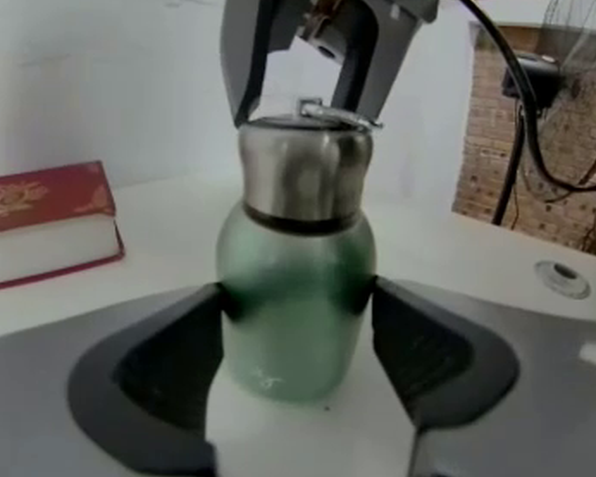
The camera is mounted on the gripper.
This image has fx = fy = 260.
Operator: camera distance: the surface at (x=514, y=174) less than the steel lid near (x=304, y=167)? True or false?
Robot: false
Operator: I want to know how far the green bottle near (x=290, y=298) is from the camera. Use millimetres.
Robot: About 87 mm.
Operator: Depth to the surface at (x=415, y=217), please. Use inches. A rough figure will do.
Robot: Depth: 13 in.
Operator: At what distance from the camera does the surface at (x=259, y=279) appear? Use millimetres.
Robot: Depth: 87 mm.
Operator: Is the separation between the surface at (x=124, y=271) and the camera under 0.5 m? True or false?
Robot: true
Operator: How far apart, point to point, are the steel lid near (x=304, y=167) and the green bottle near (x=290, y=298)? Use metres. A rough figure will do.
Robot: approx 0.04 m
